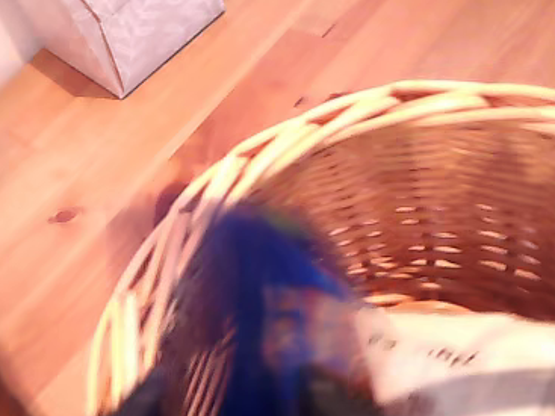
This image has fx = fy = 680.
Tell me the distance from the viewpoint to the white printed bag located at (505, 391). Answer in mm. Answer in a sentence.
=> Along the camera's viewing axis, the white printed bag located at (505, 391) is 191 mm out.
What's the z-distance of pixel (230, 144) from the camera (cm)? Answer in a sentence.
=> From where the picture was taken, pixel (230, 144) is about 39.2 cm away.
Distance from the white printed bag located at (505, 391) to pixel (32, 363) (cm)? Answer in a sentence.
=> In the real scene, pixel (32, 363) and the white printed bag located at (505, 391) are separated by 23.9 cm, point to point.
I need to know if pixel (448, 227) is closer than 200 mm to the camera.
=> no
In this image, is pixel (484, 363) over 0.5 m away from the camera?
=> no
